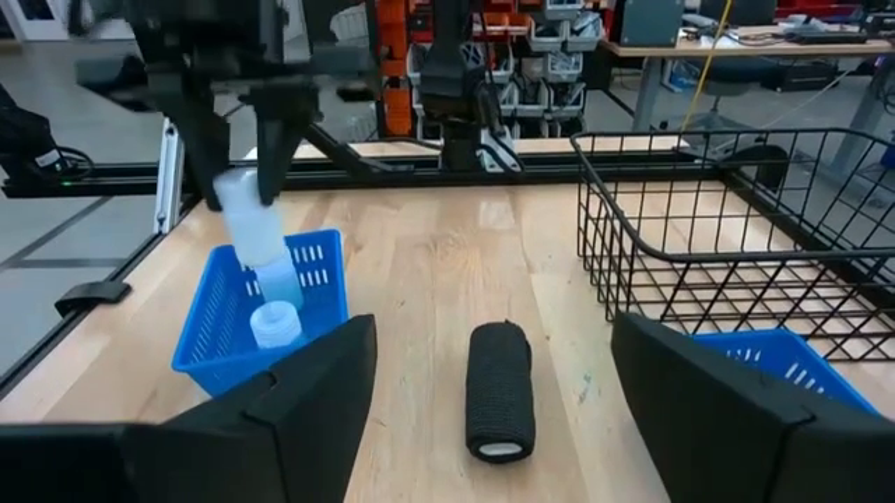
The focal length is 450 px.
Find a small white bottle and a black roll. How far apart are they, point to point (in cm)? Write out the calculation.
Small white bottle: at (253, 221), depth: about 29.5 cm
Black roll: at (498, 369), depth: about 31.3 cm
Gap across the image: about 19.2 cm
Depth gap = 31.3 - 29.5 = 1.8 cm
Total distance = sqrt(gap across the image^2 + depth gap^2) = sqrt(19.2^2 + 1.8^2) = 19.3 cm
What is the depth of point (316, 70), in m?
0.266
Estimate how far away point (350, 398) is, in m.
0.085
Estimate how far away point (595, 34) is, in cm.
187.5
